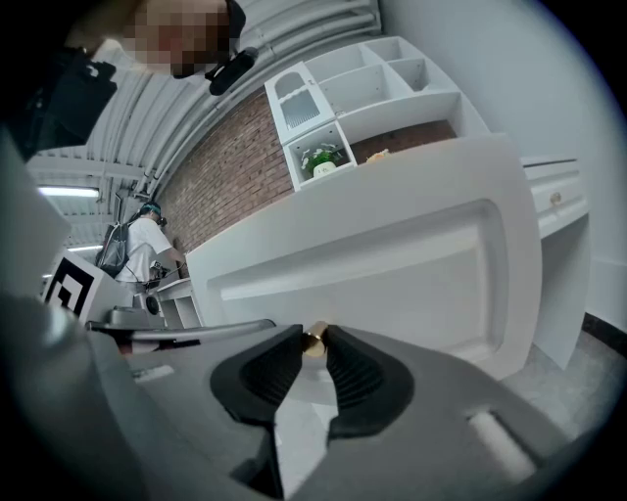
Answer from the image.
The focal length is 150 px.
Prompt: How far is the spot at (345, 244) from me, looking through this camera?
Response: 102 mm

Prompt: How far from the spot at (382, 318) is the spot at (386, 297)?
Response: 16 mm

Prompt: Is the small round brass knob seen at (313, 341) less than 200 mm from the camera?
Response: yes

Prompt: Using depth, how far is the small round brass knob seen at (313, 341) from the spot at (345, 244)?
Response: 72 mm

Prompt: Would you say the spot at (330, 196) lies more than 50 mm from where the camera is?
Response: yes

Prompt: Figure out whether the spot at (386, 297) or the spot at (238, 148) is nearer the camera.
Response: the spot at (386, 297)

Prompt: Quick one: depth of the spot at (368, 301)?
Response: 100 mm

